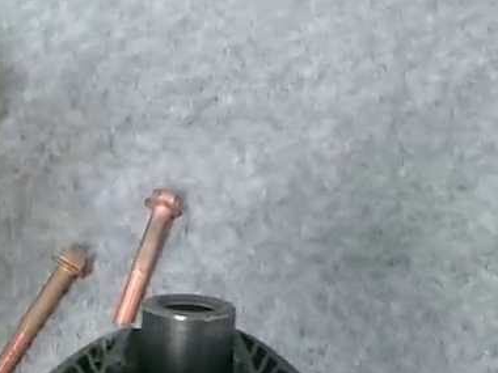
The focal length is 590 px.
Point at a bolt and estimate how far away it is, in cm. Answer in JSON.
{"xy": [165, 204], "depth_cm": 31.0}
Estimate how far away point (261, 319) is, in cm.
29.5
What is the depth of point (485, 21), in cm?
34.1
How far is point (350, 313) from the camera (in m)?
0.292
